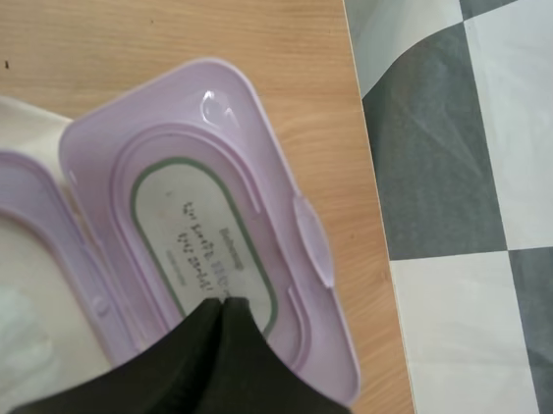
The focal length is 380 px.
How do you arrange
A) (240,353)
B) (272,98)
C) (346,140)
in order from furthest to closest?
(346,140)
(272,98)
(240,353)

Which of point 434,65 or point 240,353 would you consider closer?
point 240,353

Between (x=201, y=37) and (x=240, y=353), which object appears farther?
(x=201, y=37)

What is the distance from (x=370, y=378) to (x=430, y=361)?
0.165 ft

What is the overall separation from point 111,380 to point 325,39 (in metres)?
0.281

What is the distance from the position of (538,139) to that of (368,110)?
120mm

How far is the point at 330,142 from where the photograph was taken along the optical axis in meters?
0.277

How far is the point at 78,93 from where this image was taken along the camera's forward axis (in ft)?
0.615

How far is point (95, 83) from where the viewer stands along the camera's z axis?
0.193m

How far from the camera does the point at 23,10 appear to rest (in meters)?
0.179

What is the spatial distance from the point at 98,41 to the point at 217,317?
0.168 meters

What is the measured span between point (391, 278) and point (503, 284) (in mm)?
74

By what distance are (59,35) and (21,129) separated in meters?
0.054

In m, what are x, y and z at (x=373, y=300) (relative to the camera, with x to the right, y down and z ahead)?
(0.071, 0.069, 0.281)

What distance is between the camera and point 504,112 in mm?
245

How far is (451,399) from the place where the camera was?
0.276 metres

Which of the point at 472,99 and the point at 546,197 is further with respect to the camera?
the point at 472,99

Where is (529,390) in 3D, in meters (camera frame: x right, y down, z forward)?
(0.163, 0.119, 0.246)

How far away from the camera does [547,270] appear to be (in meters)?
0.237

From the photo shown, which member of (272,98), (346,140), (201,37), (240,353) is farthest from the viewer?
(346,140)

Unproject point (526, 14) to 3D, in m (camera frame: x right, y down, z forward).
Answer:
(0.152, -0.117, 0.233)

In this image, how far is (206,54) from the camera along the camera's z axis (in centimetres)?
23.1

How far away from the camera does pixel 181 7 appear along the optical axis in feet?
0.738
